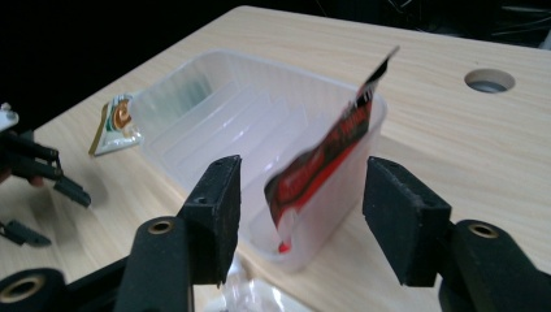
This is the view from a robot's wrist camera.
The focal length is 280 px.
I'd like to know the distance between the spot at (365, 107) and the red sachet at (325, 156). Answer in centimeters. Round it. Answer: about 4 centimeters
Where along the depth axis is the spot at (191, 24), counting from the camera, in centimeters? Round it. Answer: about 112 centimeters
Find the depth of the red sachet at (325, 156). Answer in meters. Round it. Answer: about 0.18 meters
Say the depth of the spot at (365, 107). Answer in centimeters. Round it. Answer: about 18 centimeters
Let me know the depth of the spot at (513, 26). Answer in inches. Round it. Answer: about 52 inches
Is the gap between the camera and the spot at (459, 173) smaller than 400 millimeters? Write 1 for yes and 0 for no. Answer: 1
